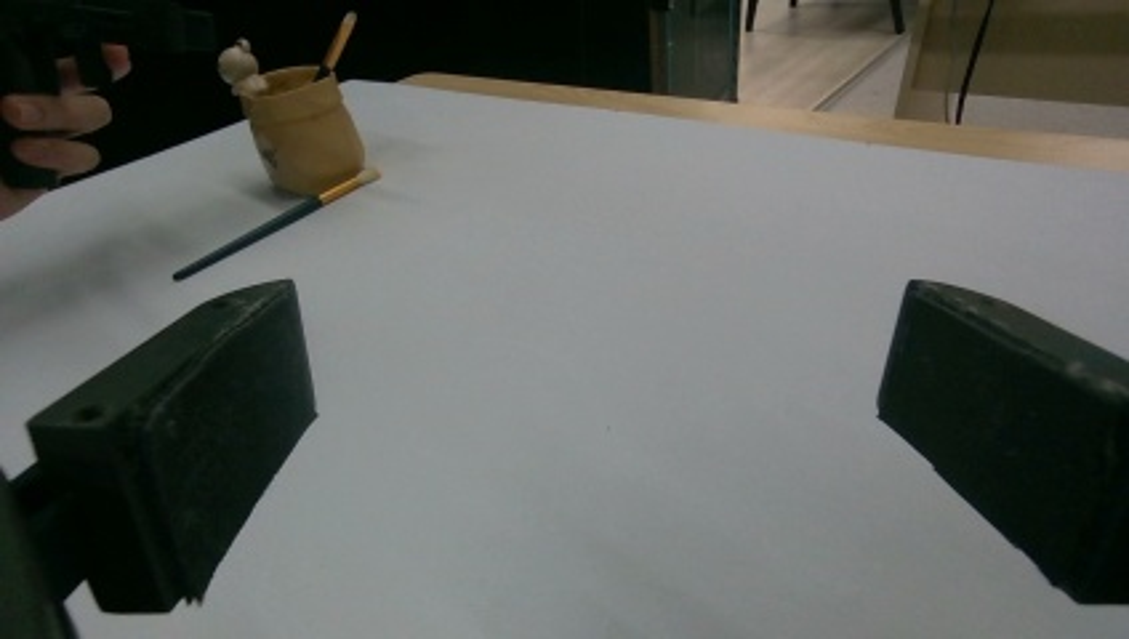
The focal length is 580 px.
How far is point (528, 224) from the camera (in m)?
0.355
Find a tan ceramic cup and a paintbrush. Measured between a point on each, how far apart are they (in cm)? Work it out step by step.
Tan ceramic cup: pixel (304, 129), depth ≈ 40.9 cm
Paintbrush: pixel (371, 174), depth ≈ 44.5 cm
Difference in the image plane ≈ 4.3 cm
Depth difference = 44.5 − 40.9 = 3.6 cm
Total distance = √(difference in the image plane² + depth difference²) = √(4.3² + 3.6²) = 5.6 cm
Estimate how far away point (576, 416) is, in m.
0.225
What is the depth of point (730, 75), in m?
1.994
